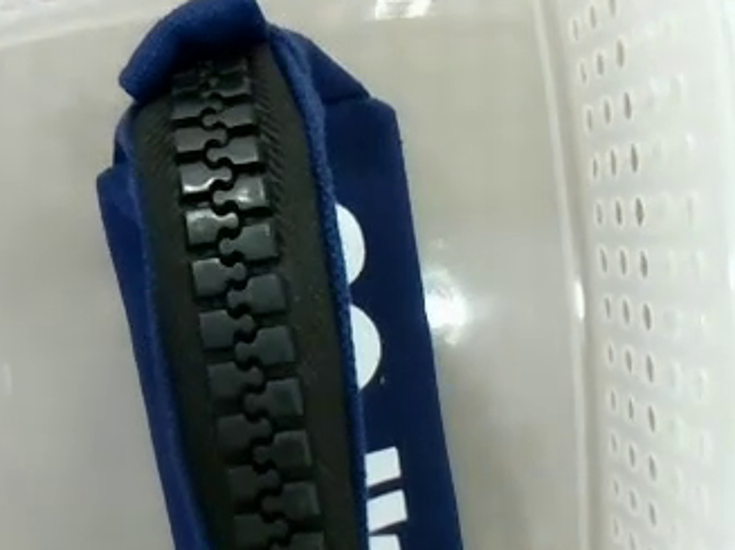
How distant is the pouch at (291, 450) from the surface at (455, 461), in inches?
3.9 inches.

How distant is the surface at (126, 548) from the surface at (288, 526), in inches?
4.2 inches.

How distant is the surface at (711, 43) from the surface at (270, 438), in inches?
4.2 inches.

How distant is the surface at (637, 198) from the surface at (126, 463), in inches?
5.8 inches.

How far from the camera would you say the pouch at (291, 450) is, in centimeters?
12.7 centimeters.

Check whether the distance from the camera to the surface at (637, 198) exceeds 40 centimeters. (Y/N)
N.

